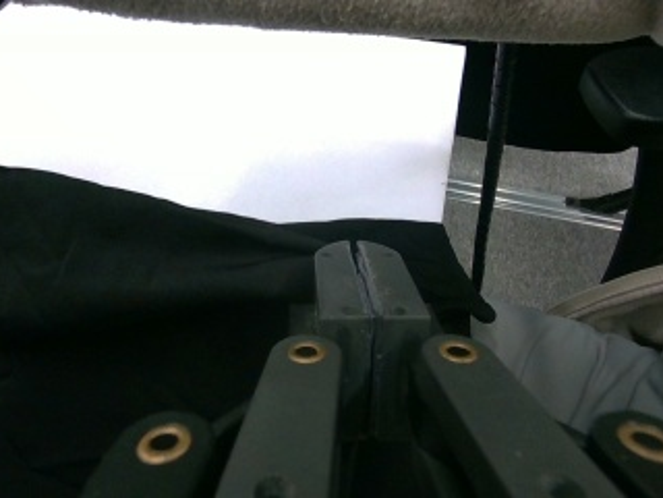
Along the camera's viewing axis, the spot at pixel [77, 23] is 0.438 m out.
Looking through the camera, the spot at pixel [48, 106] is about 0.347 m away.
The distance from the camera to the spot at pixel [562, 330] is 0.296 m.
